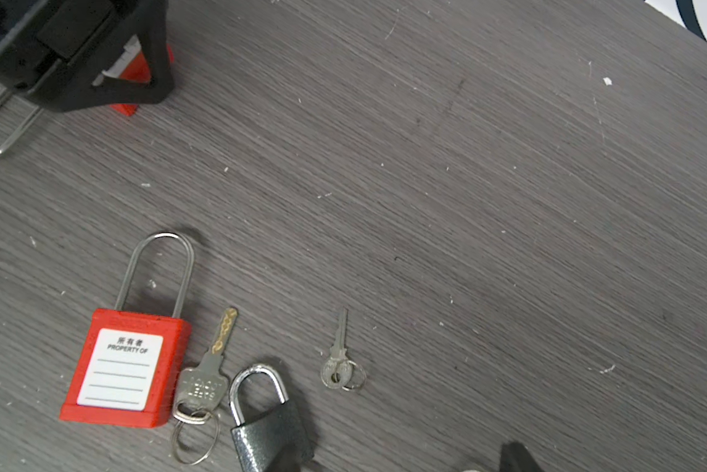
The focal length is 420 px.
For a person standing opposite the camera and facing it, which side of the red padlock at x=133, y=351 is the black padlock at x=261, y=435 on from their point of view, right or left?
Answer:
Left.
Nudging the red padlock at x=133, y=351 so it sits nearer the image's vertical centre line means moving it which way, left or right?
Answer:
Right.
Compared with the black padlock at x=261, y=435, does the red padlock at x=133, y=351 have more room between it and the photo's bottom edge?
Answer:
Yes.
